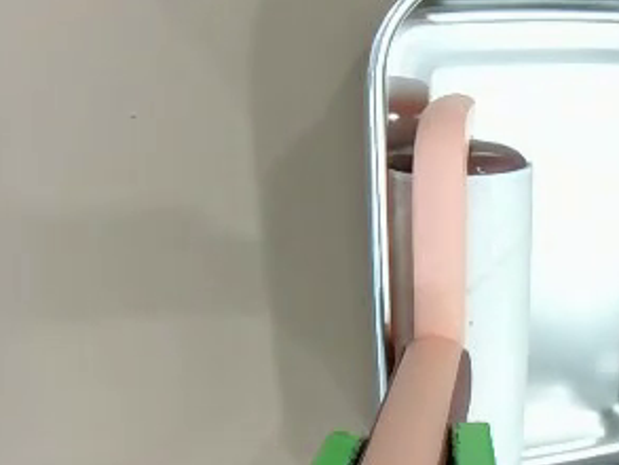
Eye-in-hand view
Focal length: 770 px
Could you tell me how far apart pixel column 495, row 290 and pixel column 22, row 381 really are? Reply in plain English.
It comes to 6.2 in.
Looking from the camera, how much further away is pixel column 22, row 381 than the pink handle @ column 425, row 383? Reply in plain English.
About 3.3 in.
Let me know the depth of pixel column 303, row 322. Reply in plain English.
Roughly 9.8 in from the viewpoint.
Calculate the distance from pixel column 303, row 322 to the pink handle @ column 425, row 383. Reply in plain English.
My estimate is 3.6 in.
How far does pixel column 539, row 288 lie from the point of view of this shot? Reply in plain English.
Approximately 9.9 in.
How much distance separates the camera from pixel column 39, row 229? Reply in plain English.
I'd say 9.2 in.
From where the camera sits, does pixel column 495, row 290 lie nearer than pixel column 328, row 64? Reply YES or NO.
YES
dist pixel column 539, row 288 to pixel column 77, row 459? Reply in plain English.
About 6.7 in.
